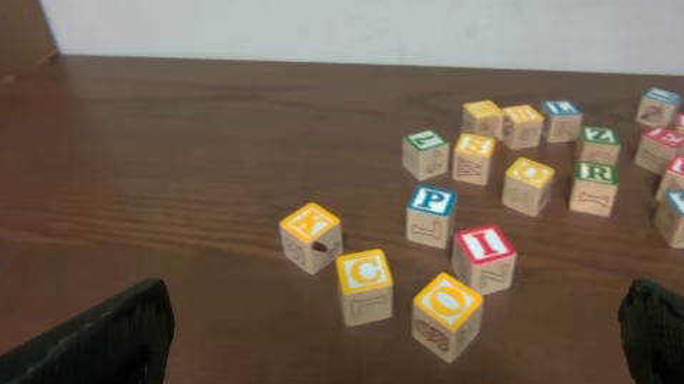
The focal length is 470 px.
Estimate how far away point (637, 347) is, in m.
0.085
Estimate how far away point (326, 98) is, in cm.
53.7
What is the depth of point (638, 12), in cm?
55.8
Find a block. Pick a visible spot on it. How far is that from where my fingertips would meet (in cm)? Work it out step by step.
Where the fingertips would meet: at (387, 306), depth ≈ 9.5 cm
Block: at (449, 301), depth ≈ 25.9 cm
Ahead = object depth - fingertip depth = 25.9 - 9.5 = 16.4 cm
Right of the fingertips ≈ 3.2 cm
Down from the fingertips ≈ 5.5 cm
Distance = sqrt(ahead^2 + right^2 + down^2) = sqrt(16.4^2 + 3.2^2 + 5.5^2) = 17.6 cm
